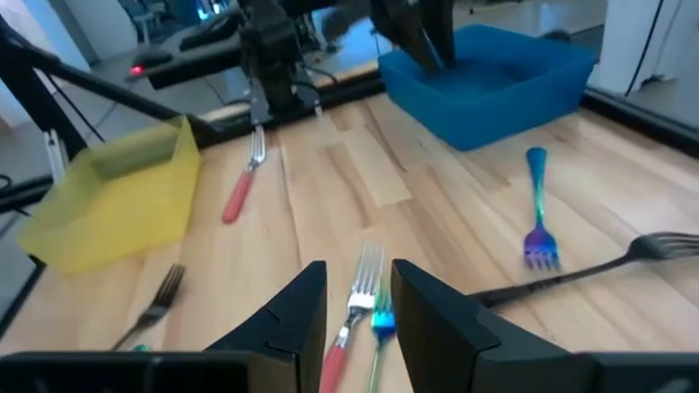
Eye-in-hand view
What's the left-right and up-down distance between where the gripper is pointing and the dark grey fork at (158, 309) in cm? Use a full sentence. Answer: The end effector points straight at the dark grey fork at (158, 309) after shifting 17.8 centimeters to the left and 16.5 centimeters down.
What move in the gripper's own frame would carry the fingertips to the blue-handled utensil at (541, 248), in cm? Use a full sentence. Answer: Shift 16.9 centimeters to the right, 8.5 centimeters down and 18.7 centimeters forward.
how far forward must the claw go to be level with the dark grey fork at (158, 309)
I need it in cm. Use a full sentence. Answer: Projected onto the approach axis, the distance from the fingertips to the dark grey fork at (158, 309) comes to 21.2 centimeters.
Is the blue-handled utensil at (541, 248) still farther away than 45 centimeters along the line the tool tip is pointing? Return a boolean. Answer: False
